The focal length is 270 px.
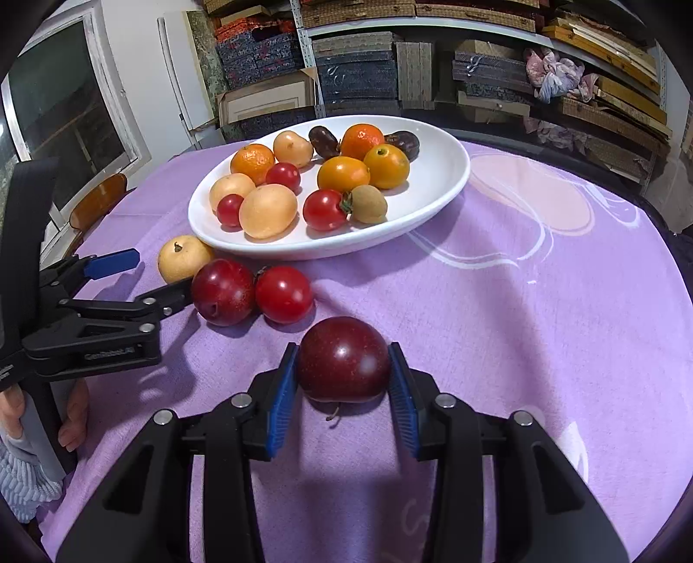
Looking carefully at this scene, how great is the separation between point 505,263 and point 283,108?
55.72 inches

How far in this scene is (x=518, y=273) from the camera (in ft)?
0.44

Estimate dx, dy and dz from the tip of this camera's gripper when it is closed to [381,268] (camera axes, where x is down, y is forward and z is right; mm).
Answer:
(-47, 40, 24)

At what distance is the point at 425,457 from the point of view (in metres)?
0.06

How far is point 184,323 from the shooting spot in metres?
0.17

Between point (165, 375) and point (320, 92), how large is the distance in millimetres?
1437

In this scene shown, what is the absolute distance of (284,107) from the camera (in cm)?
114.4

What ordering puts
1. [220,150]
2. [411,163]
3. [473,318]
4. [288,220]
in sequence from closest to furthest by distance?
[473,318] → [288,220] → [411,163] → [220,150]

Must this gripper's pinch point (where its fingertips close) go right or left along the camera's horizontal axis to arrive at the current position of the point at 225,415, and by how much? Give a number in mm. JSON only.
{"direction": "left", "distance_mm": 36}

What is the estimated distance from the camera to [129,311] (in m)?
0.11

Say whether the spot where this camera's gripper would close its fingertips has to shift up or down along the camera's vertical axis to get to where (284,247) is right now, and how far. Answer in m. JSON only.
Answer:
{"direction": "up", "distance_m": 0.057}

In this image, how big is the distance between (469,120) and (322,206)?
0.39 meters

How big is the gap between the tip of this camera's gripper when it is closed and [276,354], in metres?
0.04

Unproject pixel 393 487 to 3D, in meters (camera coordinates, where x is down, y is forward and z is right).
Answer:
(0.086, 0.088, 0.022)

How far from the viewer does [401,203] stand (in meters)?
0.20

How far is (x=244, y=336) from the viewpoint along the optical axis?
0.15 meters

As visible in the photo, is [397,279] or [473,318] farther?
[397,279]

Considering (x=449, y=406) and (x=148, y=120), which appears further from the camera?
(x=148, y=120)

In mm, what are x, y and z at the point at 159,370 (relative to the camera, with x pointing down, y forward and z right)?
(58, 143, -124)

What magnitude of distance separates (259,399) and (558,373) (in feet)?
0.45

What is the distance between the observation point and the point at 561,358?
100 millimetres

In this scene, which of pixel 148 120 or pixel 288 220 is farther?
pixel 148 120

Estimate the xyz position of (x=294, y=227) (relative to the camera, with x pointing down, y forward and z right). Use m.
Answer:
(-0.044, 0.200, -0.037)

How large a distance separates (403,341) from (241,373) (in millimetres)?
91

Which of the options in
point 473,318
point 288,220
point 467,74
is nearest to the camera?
point 473,318

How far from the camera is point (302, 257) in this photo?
156 millimetres

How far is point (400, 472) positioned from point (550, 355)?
0.305 feet
